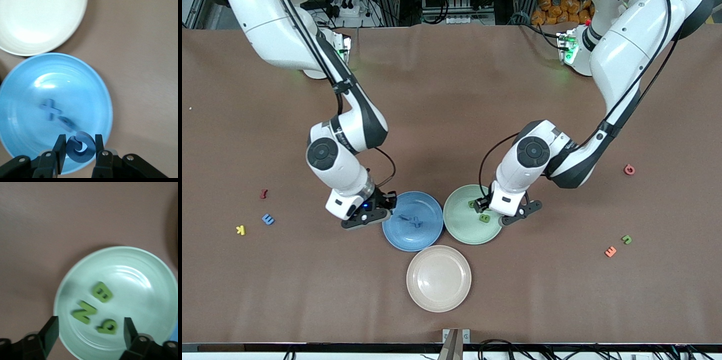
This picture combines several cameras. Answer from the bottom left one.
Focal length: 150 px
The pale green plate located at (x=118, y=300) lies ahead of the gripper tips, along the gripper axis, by 7.7 cm.
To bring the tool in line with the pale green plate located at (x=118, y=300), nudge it right.
